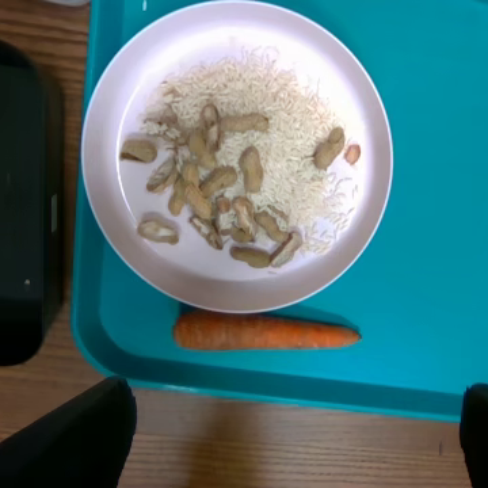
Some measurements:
Prompt: Width of the orange carrot please. In mm, please. Number only.
Response: 22

Prompt: Quick question, how long is the orange carrot in mm? Number only.
Response: 126

Prompt: Guess how far the white bowl is from the lens. In mm, please. Number only.
Response: 255

